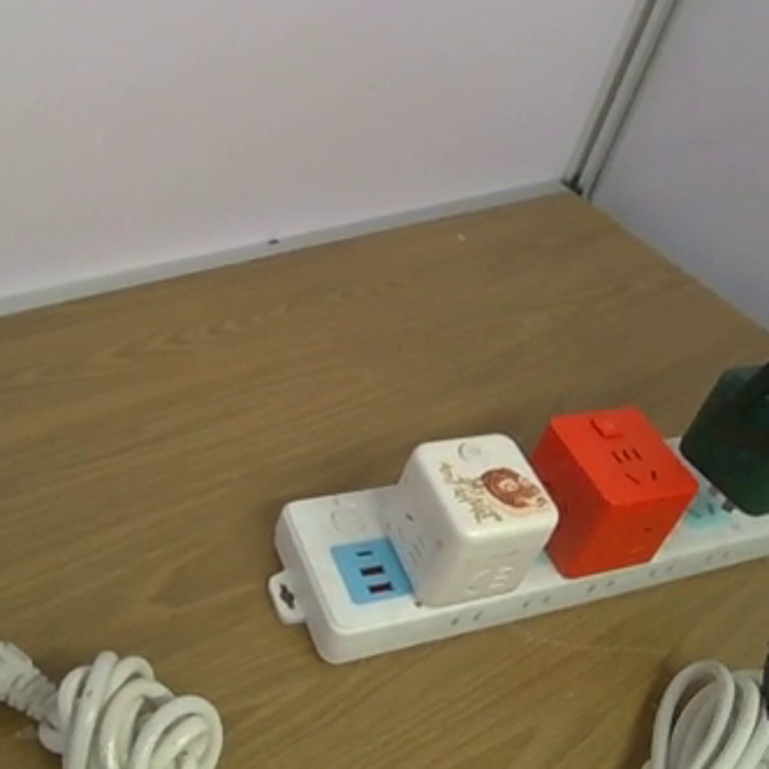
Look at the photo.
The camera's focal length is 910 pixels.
Question: left or right to line up w/ the white cube near <471, 515>? Tell me briefly.
Answer: Right for the white cube near <471, 515>.

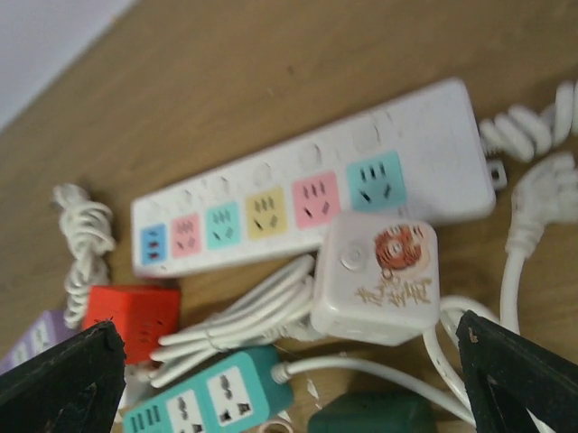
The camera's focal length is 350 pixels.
Question: left or right to line up w/ the red cube near <143, 311>? Tell me briefly.
Answer: Left for the red cube near <143, 311>.

